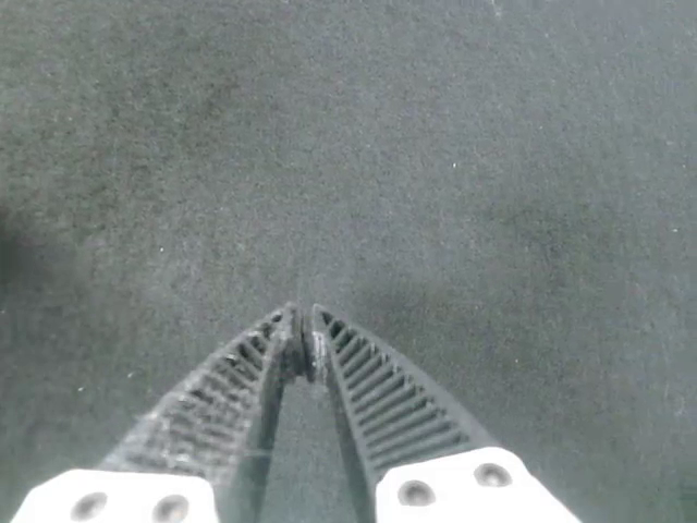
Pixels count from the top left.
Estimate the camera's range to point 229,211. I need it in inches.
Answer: About 7.2 in.
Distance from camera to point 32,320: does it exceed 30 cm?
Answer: nope
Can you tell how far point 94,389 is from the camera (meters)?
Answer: 0.158 m.
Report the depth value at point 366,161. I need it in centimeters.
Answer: Its depth is about 19.6 cm.
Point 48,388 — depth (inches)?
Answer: About 6.1 in from the camera.
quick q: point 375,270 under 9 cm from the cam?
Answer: nope
